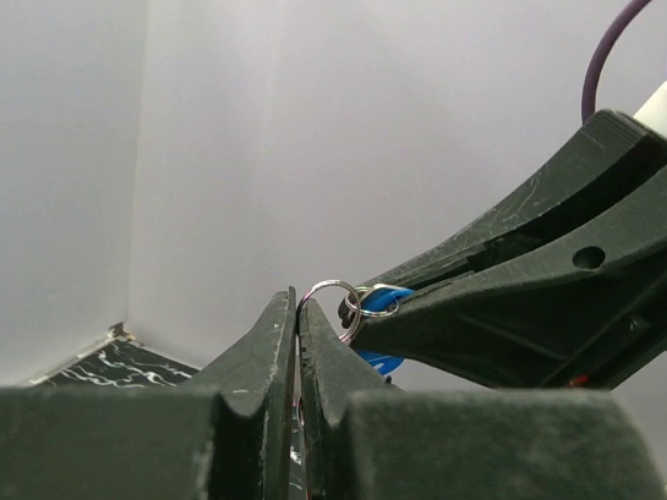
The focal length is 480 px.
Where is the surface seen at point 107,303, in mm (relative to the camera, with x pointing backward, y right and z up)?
(-855, -417, -99)

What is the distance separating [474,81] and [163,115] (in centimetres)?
49.1

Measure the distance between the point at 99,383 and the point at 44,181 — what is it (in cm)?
31.8

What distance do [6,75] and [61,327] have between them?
0.40m

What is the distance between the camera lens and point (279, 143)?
726 millimetres

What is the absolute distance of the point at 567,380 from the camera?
17.5cm

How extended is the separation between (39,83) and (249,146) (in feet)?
0.98

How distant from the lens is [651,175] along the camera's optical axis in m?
0.16

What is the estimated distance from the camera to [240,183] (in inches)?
30.10

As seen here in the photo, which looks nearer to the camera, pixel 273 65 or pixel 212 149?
pixel 273 65

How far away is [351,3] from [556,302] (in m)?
0.60

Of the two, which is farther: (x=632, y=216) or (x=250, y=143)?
(x=250, y=143)

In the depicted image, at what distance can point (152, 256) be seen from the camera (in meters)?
0.86

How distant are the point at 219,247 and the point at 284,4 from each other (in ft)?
1.28

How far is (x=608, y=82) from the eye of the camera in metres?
0.59

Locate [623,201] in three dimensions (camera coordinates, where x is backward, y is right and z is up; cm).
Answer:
(-15.2, 8.9, 1.5)

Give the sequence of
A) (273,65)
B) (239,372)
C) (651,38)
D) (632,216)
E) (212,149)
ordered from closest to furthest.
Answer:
(239,372), (632,216), (651,38), (273,65), (212,149)

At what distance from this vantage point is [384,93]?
0.66 m

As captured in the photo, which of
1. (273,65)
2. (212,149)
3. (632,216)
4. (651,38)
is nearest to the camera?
(632,216)

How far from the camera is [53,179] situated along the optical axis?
0.68 m

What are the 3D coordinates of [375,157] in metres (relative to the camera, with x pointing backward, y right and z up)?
(-0.687, 0.058, 0.132)

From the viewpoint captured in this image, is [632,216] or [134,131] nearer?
[632,216]

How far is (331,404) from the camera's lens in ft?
0.22
